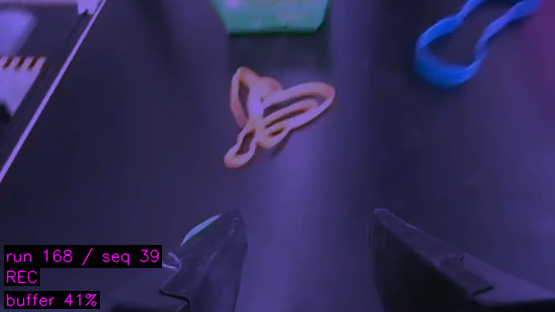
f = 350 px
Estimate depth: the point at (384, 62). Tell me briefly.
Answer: Around 311 millimeters.
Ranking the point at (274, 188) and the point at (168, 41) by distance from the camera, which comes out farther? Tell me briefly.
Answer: It's the point at (168, 41).
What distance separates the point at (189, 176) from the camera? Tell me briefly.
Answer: 261 millimeters, roughly.
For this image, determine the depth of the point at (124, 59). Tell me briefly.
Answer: I'd say 341 millimeters.
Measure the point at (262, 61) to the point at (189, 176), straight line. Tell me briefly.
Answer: ~128 millimeters
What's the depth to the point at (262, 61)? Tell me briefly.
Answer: The point at (262, 61) sits about 323 millimeters away.
